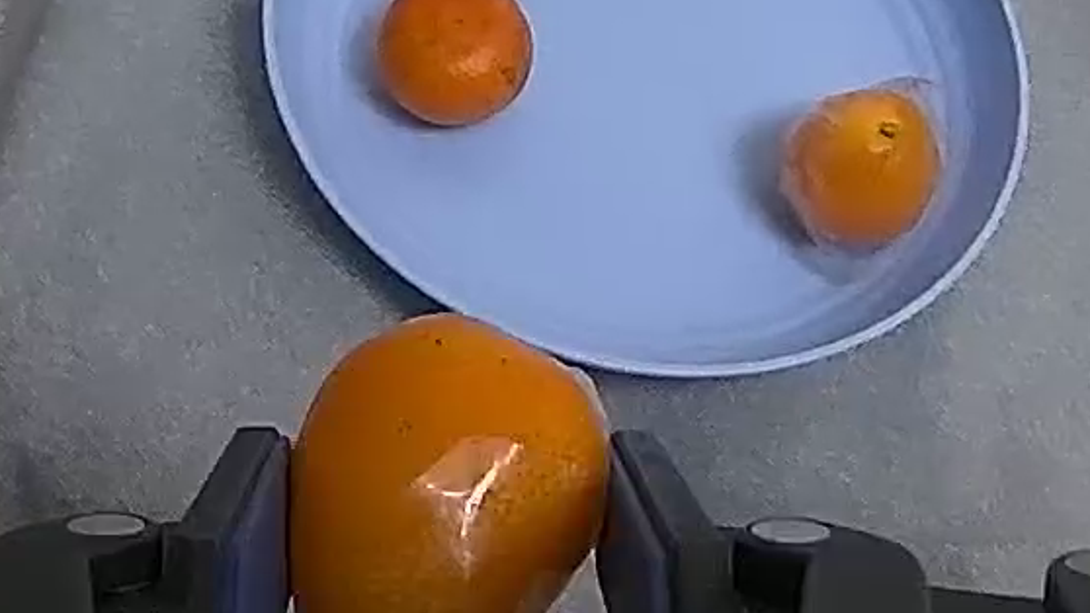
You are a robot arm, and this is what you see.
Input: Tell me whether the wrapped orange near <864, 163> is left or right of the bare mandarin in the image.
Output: right
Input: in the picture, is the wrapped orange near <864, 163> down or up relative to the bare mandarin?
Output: down
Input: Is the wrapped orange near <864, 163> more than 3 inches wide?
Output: nope
